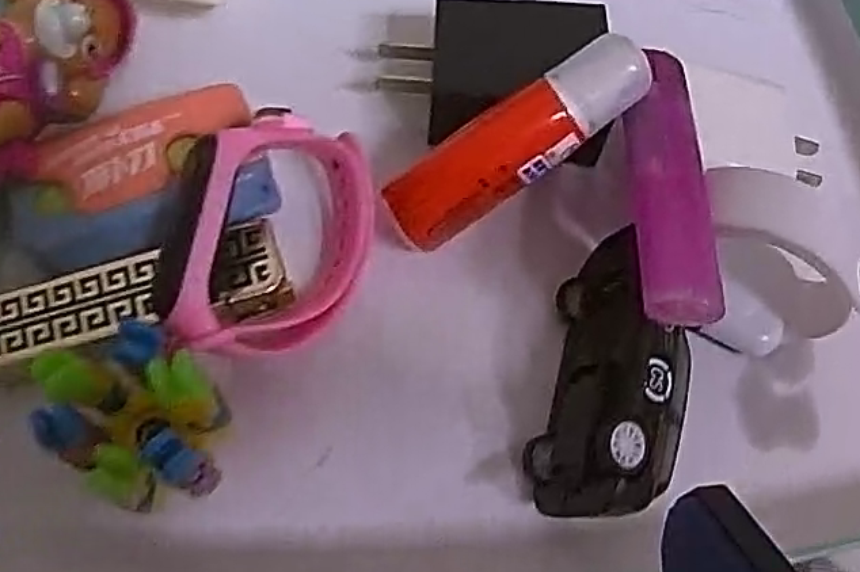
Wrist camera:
> To set a cup at the far right of the pair in the image, next to which object should it go, the pink watch or the white cap at (600, 80)?
The white cap.
> From the camera's viewpoint, on which side of the pink watch is the white cap at (600, 80) not located: left or right?
Left.
> Suppose someone pokes the black toy car so it slides right in the picture; does it go away from the centre or toward the centre of the frame?
Away from the centre.
